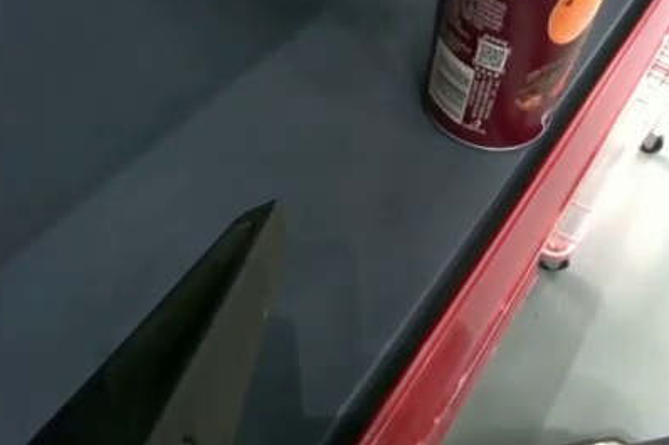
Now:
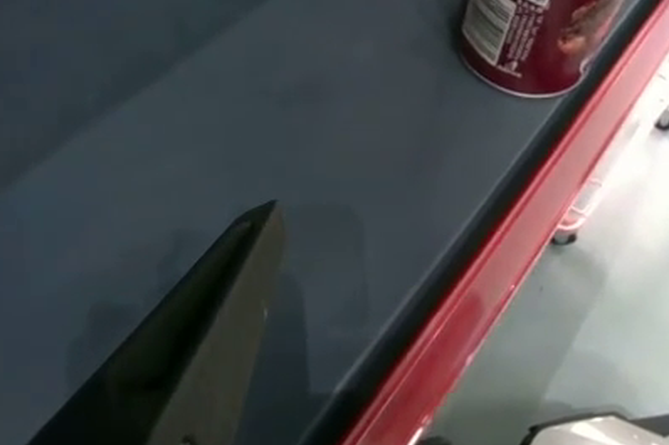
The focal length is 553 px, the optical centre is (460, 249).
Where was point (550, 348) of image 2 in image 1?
[548, 375]
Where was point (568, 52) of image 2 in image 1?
[528, 110]
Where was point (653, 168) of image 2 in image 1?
[640, 191]
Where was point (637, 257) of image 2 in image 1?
[630, 280]
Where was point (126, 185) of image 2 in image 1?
[118, 255]
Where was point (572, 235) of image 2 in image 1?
[564, 261]
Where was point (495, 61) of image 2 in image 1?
[460, 120]
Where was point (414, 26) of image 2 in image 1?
[385, 88]
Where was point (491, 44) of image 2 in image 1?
[456, 105]
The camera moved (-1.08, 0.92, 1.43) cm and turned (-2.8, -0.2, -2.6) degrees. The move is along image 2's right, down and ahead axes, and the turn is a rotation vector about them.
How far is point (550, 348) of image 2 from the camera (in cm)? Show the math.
In image 1: (548, 375)
Lens distortion: small
Corrected for the turn = (548, 375) rotated by (2.8, 0.2, 2.6) degrees = (544, 351)
Disparity in x = 544 - 550 = -6 px, too small to triangulate
Depth ~ 122.1 cm
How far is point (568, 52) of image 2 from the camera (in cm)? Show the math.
In image 1: (528, 110)
Lens distortion: small
Corrected for the turn = (528, 110) rotated by (2.8, 0.2, 2.6) degrees = (538, 84)
Disparity in y = 84 - 52 = 32 px
Pixels from centre = 84 - 249 = -165 px
Depth = (focal length * move down - pixels from centre * move ahead) / disparity = (553 * 0.92 - (-165) * 1.43) / 32 = (508.76 - (-235.95)) / 32 = 744.71 / 32 = 23.3 cm
